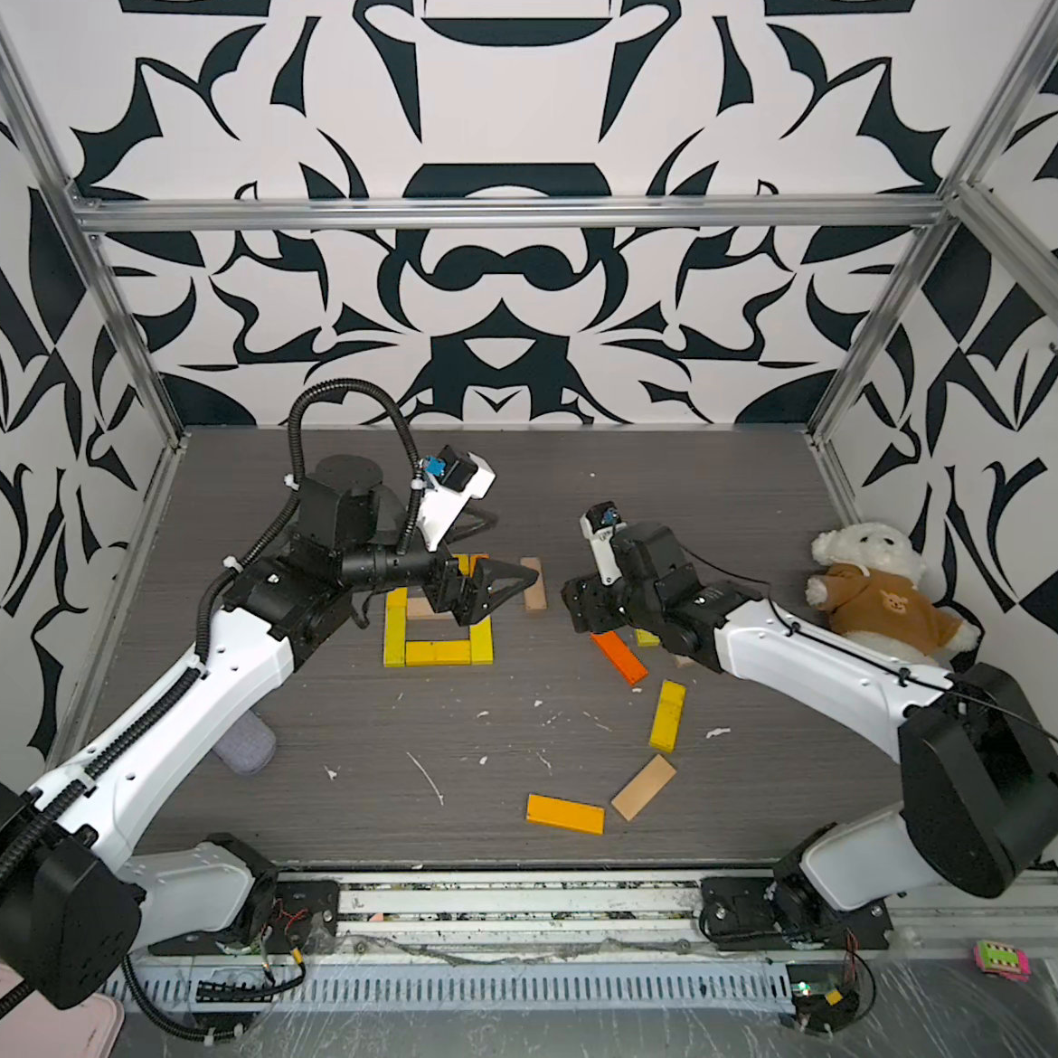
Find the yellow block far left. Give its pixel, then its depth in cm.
(394, 641), 96.1 cm
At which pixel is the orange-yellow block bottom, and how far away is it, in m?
(562, 815), 0.820 m
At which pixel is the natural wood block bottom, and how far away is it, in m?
(646, 786), 0.839 m
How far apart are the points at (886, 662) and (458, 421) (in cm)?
86.0
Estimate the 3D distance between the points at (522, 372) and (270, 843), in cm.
79.9
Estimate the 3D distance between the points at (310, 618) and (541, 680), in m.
0.48
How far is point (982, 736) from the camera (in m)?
0.49
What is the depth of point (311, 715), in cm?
90.6
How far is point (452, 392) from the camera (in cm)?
122.3
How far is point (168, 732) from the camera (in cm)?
45.3
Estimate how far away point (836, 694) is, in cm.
52.5
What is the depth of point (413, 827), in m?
0.82
